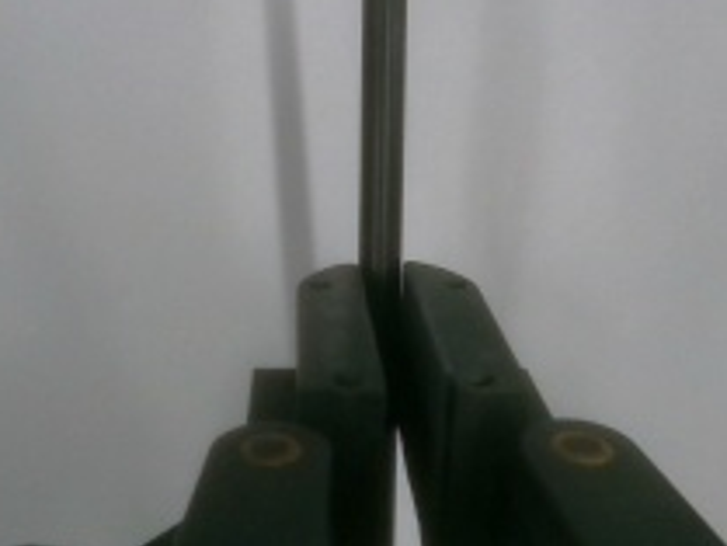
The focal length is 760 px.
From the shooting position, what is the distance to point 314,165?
145 millimetres

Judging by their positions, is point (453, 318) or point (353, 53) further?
point (353, 53)

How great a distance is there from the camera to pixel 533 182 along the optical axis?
0.15 meters

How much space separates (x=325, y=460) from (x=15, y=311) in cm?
9.4

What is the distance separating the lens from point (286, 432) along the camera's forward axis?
7.1 cm

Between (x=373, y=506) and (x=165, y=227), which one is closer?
(x=373, y=506)

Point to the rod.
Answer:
(380,67)

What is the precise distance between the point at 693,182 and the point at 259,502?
0.12 meters

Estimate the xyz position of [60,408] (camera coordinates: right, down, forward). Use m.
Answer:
(-0.056, 0.025, 0.135)

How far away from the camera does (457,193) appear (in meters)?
0.15

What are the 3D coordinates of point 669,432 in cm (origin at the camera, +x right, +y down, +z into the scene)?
(5.7, 3.0, 14.5)

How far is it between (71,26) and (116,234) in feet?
0.14

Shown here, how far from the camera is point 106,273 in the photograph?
0.457 ft

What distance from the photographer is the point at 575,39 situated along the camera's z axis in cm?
15.3

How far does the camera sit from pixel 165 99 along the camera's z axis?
0.474 feet

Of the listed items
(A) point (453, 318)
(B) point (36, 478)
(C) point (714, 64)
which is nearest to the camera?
(A) point (453, 318)

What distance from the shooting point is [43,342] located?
0.448 feet

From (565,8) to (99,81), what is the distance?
0.09 meters
